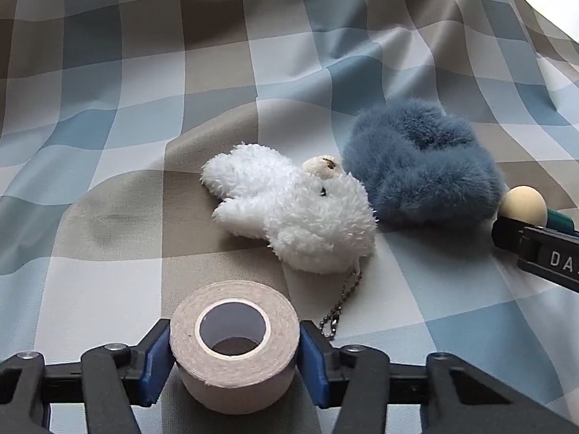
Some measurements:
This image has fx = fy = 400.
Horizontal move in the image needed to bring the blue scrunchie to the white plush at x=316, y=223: left.
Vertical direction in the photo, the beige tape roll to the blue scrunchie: up.
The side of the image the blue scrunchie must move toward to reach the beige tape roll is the left.
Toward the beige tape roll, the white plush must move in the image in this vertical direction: down.
